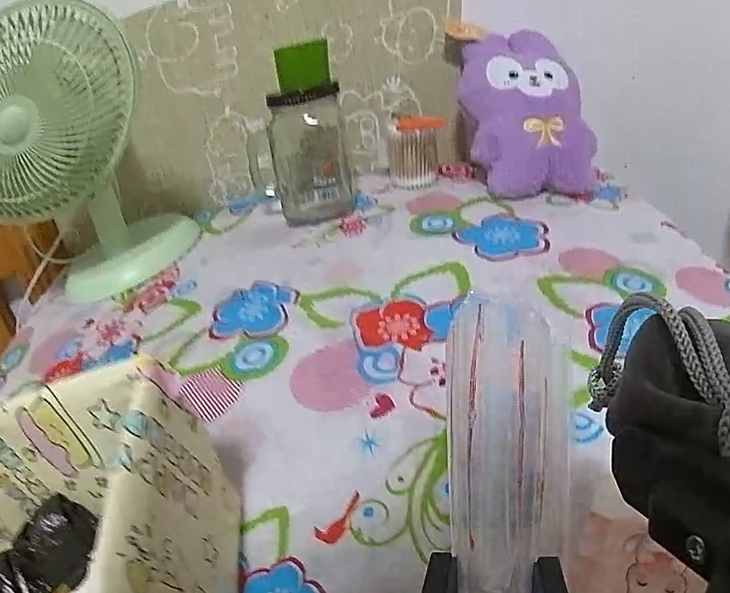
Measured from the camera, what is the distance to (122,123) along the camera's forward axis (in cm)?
42.5

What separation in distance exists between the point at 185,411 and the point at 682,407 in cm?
18.3

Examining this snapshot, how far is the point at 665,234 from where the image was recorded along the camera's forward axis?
433mm

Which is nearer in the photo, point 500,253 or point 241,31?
point 500,253

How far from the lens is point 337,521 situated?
22.8 cm

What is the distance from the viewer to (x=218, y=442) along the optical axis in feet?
0.953

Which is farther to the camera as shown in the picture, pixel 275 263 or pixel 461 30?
pixel 461 30

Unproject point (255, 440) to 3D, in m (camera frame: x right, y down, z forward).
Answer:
(-0.064, 0.078, 0.286)

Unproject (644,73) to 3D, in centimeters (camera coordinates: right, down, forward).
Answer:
(34.7, -33.1, 59.8)

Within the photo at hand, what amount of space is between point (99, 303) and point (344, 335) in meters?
0.307

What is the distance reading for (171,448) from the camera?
0.595 feet

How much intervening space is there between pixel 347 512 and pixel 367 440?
0.152 feet

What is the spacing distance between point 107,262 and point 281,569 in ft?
1.457

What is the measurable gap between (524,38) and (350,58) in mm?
204

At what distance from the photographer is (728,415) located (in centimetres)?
7.5

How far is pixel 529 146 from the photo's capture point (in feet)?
1.664

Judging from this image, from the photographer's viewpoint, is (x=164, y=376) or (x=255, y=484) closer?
(x=164, y=376)

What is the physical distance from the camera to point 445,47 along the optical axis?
1.933ft

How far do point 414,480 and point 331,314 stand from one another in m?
0.167

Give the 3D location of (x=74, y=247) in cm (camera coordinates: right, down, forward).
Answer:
(-41.9, -9.6, 67.0)

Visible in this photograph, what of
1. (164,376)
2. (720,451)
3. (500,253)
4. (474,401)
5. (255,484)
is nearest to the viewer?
(720,451)

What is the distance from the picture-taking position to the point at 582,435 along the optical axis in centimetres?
24.2

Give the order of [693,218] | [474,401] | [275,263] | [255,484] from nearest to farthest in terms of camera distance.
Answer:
[474,401] → [255,484] → [275,263] → [693,218]
